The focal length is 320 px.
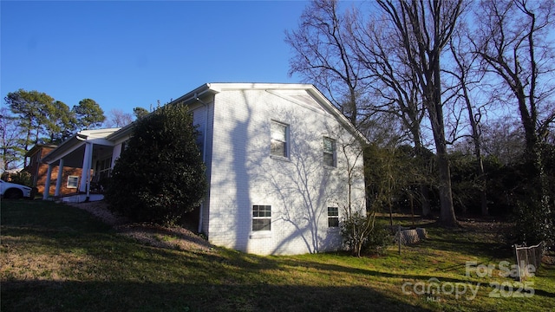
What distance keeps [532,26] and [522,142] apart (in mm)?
7107

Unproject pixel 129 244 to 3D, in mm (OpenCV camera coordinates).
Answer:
(-3285, 1975, 7008)

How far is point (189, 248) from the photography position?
7.59 m

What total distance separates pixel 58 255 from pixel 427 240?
14230 millimetres

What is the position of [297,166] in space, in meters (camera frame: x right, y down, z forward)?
(0.73, 0.41, 11.86)

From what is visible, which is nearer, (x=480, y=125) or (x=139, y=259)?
(x=139, y=259)

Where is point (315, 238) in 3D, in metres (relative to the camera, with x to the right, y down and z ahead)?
(1.44, 3.16, 12.02)

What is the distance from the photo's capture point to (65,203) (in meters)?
14.3

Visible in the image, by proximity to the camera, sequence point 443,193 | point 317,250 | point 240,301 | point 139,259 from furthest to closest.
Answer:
point 443,193
point 317,250
point 139,259
point 240,301

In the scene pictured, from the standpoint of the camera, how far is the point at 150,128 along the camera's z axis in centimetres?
884

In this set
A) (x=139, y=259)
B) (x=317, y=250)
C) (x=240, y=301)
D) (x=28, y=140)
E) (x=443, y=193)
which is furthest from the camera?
(x=28, y=140)

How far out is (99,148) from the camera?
17.5 metres

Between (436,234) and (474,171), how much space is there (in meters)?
9.15

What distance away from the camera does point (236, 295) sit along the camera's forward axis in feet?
18.0

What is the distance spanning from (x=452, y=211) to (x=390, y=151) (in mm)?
8446

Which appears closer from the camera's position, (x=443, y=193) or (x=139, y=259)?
(x=139, y=259)

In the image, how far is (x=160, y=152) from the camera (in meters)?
8.41

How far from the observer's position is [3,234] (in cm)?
693

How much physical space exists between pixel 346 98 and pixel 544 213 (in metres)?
9.82

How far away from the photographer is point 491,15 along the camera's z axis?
65.2 feet

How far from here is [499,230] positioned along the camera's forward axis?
13.8 m

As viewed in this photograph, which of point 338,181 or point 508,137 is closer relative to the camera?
point 338,181

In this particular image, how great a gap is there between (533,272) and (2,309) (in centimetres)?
1301
